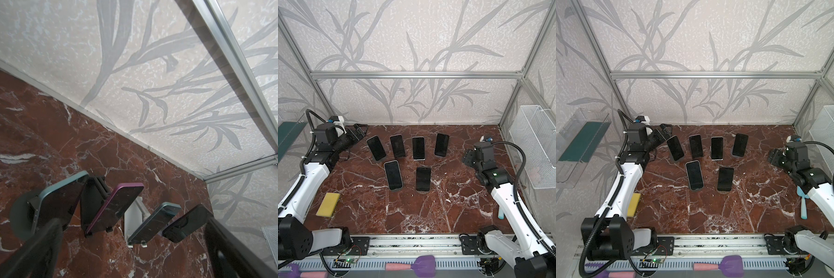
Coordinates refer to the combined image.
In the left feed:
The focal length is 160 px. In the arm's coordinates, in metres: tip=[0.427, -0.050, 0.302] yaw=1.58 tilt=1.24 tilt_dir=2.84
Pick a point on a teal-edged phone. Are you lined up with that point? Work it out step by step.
Teal-edged phone: pixel (58, 202)
Where the gripper would land if lowered straight down: (17, 254)
Offset right in the image ≈ 0.001 m
Offset up in the image ≈ 0.049 m
Image right, in the arm's axes = (cos(yaw), sin(yaw)) = (cos(1.58), sin(1.58)) = (-0.009, 1.000)
Image up, in the arm's axes = (-sin(yaw), cos(yaw)) = (-1.000, -0.009)
Move = offset right * image right + offset up * image up = 0.001 * (-0.009, 1.000) + 0.049 * (-1.000, -0.009) = (-0.049, 0.001) m
Target = tip + move = (0.427, -0.050) + (-0.049, 0.001) = (0.378, -0.049) m
Distance to move = sqrt((-0.049)^2 + 0.001^2) = 0.049 m
Lined up (within 0.02 m)? 0.049 >= 0.02, so no
